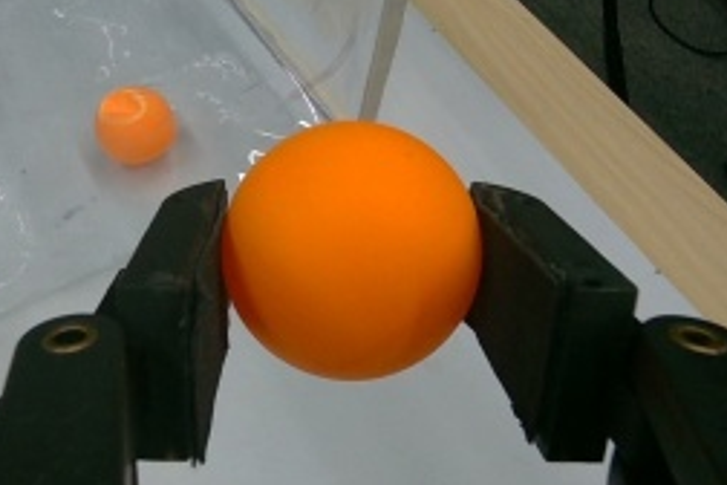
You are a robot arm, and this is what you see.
- To pick up the orange ball at pixel column 134, row 125, how wide is it across in millimetres?
= 38
